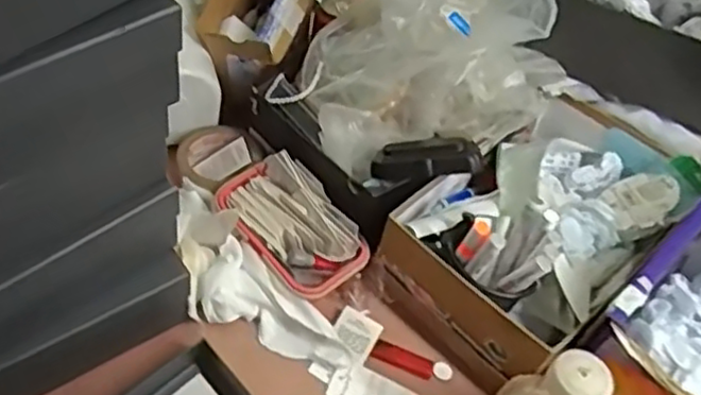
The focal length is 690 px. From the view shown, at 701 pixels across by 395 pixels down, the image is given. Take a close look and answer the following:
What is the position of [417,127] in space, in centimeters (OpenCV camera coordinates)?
(6.8, -7.8, 78.8)

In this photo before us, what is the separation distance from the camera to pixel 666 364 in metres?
0.638

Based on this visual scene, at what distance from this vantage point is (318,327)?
71.7 cm

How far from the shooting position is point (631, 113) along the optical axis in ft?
2.743

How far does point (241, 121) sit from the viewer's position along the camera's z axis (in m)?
0.853

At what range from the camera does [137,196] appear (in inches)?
22.76

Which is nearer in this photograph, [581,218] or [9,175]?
[9,175]

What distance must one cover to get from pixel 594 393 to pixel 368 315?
250 millimetres

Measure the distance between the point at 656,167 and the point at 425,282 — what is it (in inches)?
11.45

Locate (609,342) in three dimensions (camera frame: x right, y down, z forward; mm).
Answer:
(203, 115, 648)

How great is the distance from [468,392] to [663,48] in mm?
410

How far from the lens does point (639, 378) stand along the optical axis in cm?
63.8

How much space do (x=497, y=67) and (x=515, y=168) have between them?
10.9 cm

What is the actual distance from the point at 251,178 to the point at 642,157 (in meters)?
0.427

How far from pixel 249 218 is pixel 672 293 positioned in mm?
399

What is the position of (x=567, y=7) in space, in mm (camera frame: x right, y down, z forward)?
(227, -208, 797)

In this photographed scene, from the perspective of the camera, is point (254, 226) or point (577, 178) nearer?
point (254, 226)

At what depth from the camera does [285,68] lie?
82.6 cm

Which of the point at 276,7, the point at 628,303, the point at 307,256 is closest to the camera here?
the point at 628,303

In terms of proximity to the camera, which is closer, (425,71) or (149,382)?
(149,382)

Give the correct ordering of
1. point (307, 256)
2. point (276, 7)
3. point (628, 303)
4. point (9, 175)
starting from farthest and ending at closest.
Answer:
point (276, 7)
point (307, 256)
point (628, 303)
point (9, 175)

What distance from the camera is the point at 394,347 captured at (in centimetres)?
74.7

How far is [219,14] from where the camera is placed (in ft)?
2.702
